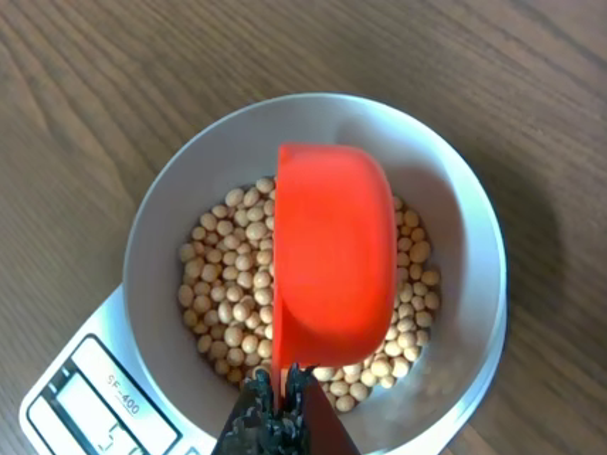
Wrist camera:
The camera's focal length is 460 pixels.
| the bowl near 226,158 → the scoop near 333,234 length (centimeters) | 7.8 |
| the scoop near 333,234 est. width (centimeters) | 2.9 |
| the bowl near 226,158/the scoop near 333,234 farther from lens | bowl |
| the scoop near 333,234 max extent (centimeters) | 5.5 |
